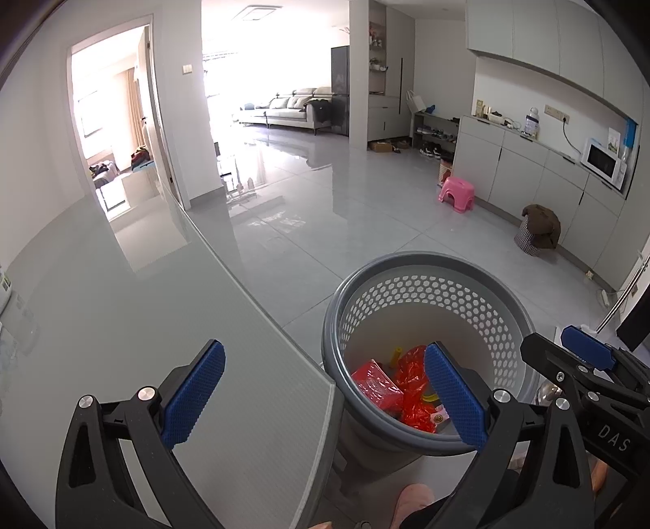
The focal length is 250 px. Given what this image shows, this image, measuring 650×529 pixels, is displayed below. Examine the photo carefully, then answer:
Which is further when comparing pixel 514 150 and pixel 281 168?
pixel 281 168

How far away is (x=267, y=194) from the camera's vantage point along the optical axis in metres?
2.212

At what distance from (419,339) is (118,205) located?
79.4 cm

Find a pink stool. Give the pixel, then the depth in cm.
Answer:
(457, 193), 188.0 cm

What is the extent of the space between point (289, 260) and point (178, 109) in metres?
1.654

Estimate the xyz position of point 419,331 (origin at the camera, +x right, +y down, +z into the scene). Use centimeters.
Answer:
(16.0, 10.0, 39.6)

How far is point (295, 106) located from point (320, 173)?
10.051ft

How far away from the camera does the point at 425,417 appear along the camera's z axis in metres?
0.320

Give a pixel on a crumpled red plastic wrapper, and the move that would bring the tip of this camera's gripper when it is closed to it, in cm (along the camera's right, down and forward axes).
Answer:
(414, 379), offset (13.2, 12.3, 19.6)

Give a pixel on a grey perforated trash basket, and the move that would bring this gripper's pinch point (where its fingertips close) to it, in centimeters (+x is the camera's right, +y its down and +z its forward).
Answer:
(430,265), offset (15.3, -4.5, 20.9)

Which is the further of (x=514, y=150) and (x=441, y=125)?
(x=441, y=125)

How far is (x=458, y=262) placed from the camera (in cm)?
32.2

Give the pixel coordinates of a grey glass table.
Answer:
[121,325]

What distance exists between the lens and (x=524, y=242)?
4.867 feet

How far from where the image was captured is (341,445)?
38.3 centimetres

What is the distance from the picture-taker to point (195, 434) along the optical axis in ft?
0.476

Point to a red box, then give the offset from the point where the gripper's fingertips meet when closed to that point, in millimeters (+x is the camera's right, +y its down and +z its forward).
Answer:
(375,384), offset (51, 77, 98)

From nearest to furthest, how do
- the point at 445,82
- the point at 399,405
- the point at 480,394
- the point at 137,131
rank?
the point at 480,394 < the point at 399,405 < the point at 445,82 < the point at 137,131

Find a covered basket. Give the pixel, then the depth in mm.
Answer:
(538,230), 1329 mm

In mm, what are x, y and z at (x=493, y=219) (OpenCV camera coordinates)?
(1530, -485, 1861)

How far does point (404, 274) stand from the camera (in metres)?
0.346

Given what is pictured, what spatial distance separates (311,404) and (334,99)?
4706mm

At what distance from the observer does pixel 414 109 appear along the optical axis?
3112 millimetres
